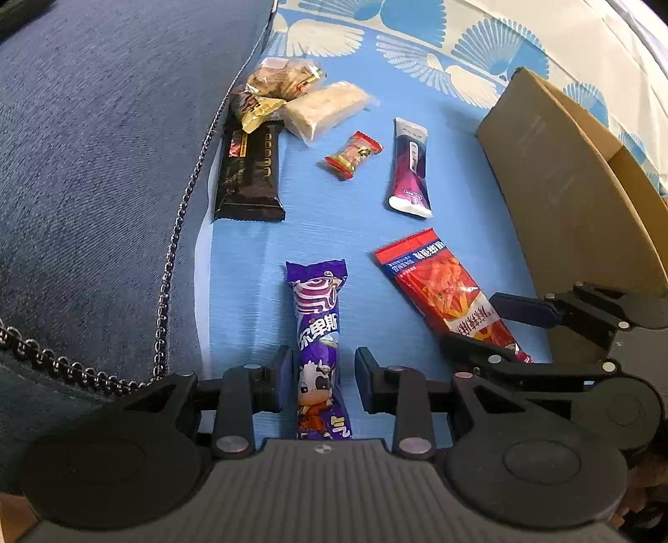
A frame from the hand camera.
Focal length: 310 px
Query: Please tell me the depth of the spot at column 304, row 378 as seen from the camera.
Result: Somewhere near 14.0 centimetres.
Query: What's the depth to the spot at column 313, row 181?
Result: Estimated at 24.6 centimetres.
Query: I'm trying to figure out if the spot at column 295, row 193 or the spot at column 82, row 125 is closer to the camera. Which?
Result: Looks like the spot at column 82, row 125.
Query: Depth to the spot at column 512, row 323, please.
Result: The spot at column 512, row 323 sits about 22.2 centimetres away.
Query: If I'm looking through this camera, how far away is the spot at column 306, row 107?
Result: Depth: 25.4 centimetres.
Query: What's the camera's distance to the spot at column 131, row 174?
Result: The spot at column 131, row 174 sits about 9.5 centimetres away.
